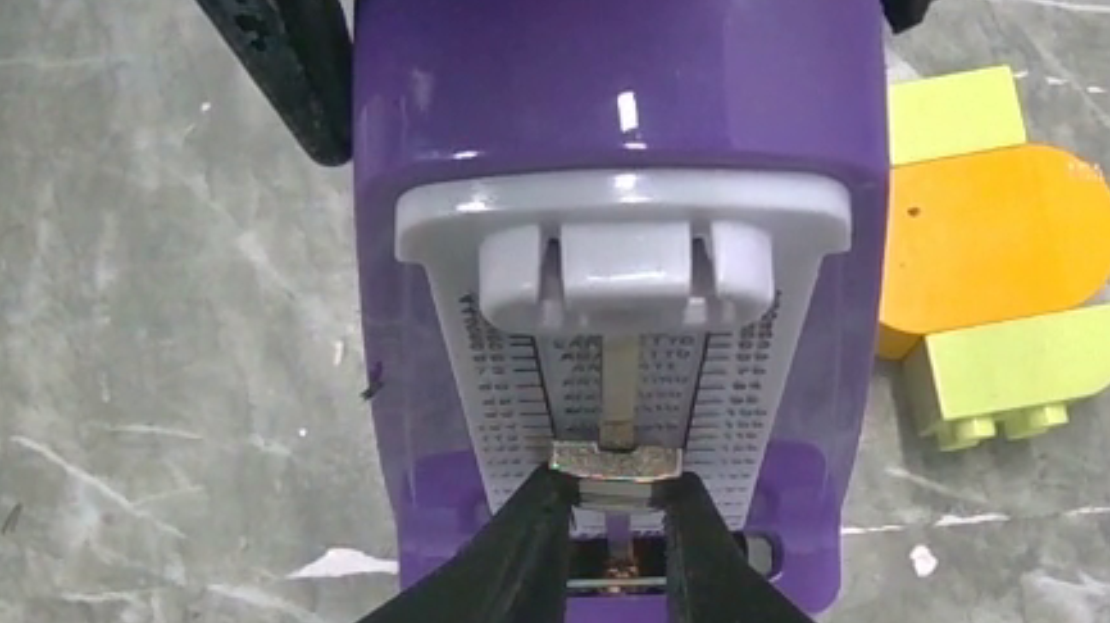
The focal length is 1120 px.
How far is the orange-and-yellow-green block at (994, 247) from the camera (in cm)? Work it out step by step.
True span: about 8.3 cm
Edges: (964, 72), (1028, 435)
Span in the image = sqrt((1028 - 964)^2 + (435 - 72)^2) = 369 px
Depth = focal length * true span / span in the image = 1120 * 8.3 / 369 = 25.2 cm
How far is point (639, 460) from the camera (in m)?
0.137
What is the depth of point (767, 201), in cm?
8.0
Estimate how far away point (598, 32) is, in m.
0.078
